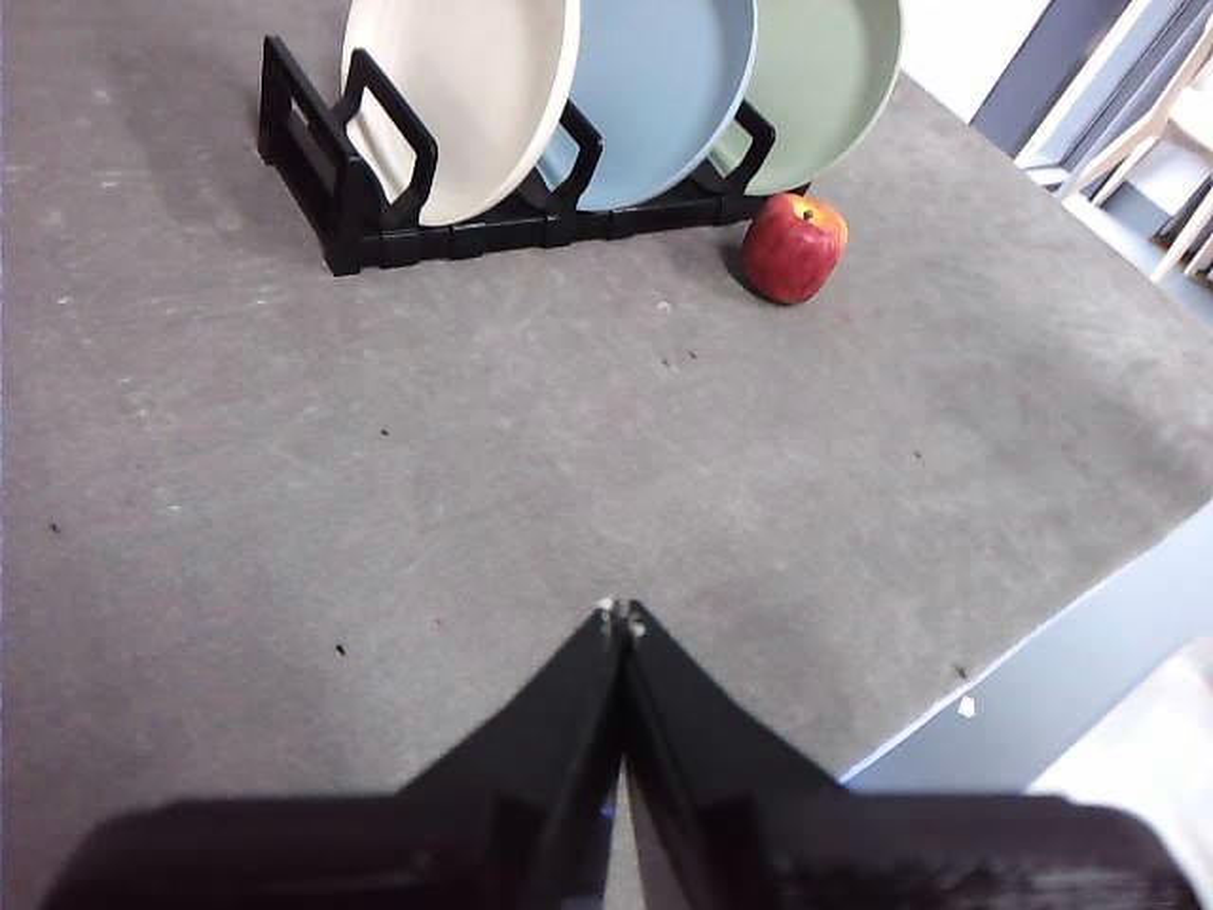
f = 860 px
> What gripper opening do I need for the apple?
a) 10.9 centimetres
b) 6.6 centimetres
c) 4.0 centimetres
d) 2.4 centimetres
b
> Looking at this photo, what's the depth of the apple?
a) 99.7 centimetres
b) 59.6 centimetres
b
